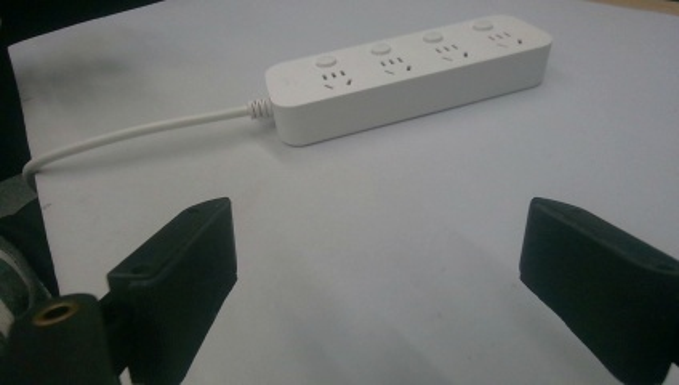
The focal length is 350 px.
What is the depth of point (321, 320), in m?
0.150
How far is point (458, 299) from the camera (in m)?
0.150
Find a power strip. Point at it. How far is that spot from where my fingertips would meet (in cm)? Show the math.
Where the fingertips would meet: pixel (366, 212), depth ~ 11.2 cm
Power strip: pixel (345, 92), depth ~ 21.9 cm
Forward = object depth - fingertip depth = 21.9 - 11.2 = 10.7 cm
Right of the fingertips ~ -0.5 cm
Down from the fingertips ~ -6.9 cm
Total distance = sqrt(forward**2 + right**2 + down**2) = sqrt(10.7**2 + (-0.5)**2 + (-6.9)**2) = 12.7 cm
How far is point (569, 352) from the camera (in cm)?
13.1
